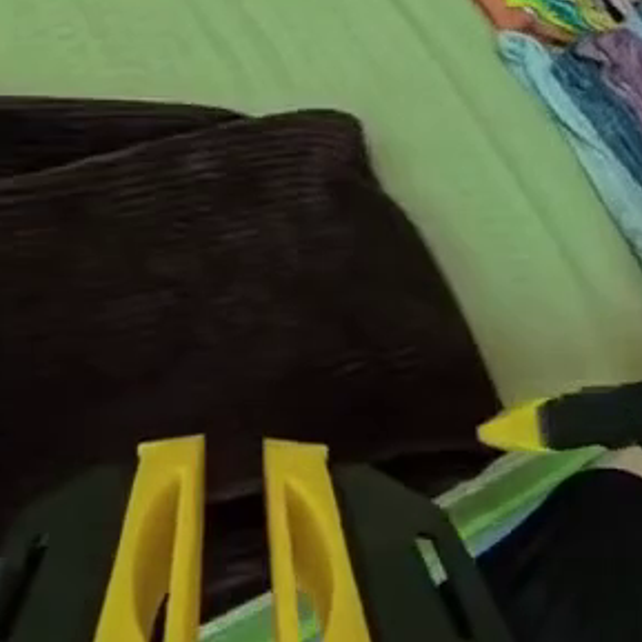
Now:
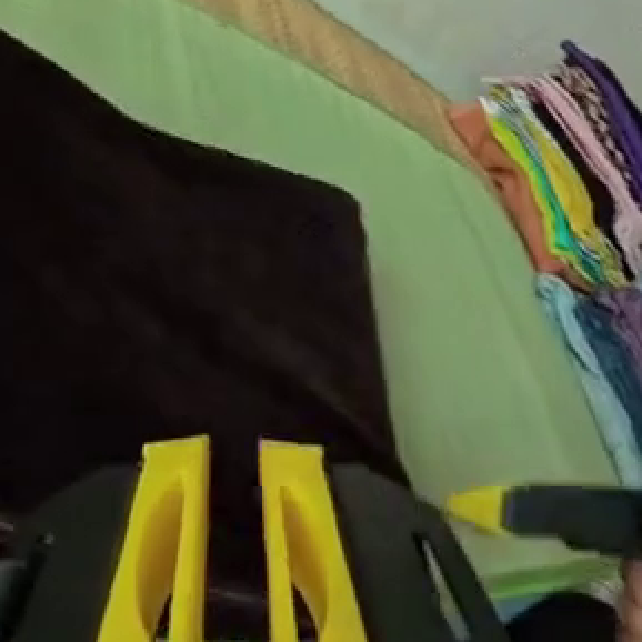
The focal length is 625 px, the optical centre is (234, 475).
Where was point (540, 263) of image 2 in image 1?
[499, 18]
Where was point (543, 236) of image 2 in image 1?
out of view
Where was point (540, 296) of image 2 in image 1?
[506, 60]
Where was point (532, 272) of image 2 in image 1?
[489, 31]
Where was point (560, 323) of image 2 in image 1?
[538, 89]
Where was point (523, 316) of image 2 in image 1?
[490, 103]
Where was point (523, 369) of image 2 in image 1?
[494, 167]
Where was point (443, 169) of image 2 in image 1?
out of view
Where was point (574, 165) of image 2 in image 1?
out of view
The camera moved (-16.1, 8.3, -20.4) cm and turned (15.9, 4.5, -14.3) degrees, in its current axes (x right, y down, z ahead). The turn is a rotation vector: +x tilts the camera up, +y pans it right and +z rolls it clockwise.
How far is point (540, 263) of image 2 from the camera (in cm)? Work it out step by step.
In image 1: (499, 18)
Lens distortion: too large to triangulate
Depth by eye ≈ 130.3 cm
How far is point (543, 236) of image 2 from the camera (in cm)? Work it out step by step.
In image 1: out of view, so can't triangulate
Depth by eye ≈ 128.8 cm
